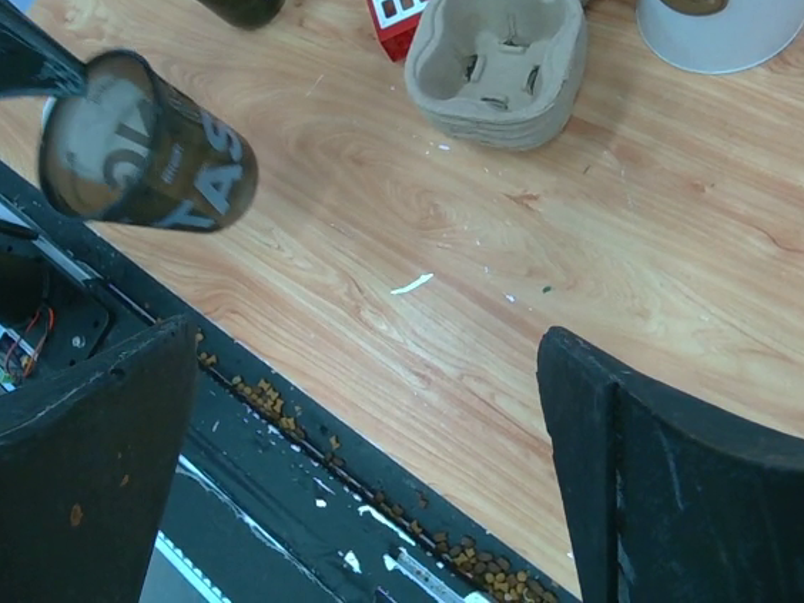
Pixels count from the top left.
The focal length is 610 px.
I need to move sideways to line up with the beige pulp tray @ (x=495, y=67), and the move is 3.0 in right.
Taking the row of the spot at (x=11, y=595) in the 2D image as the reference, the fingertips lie above it.
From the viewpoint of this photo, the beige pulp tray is 16.5 in away.
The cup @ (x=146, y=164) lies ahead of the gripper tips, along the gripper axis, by 5.1 in.
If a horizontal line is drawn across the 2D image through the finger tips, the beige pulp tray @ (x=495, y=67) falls above it.
